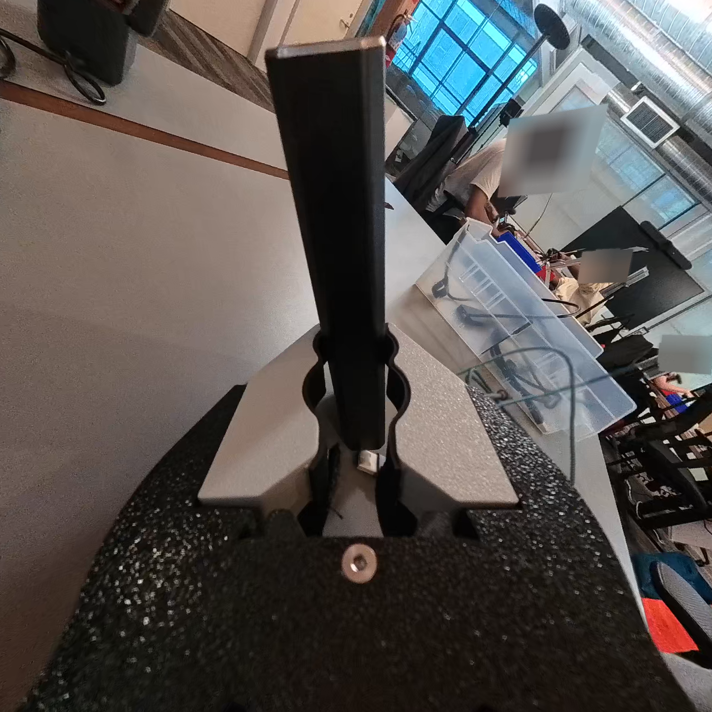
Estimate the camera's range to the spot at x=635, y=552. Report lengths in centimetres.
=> The spot at x=635, y=552 sits about 217.4cm away.
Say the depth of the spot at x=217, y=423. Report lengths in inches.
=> About 3.2in.
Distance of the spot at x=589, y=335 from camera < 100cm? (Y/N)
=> Y.
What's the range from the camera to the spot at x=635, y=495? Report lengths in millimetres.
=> It's 2895mm away.
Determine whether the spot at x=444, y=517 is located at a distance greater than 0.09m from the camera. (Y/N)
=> N.
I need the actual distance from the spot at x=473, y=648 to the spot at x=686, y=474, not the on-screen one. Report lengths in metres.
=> Around 2.970m.
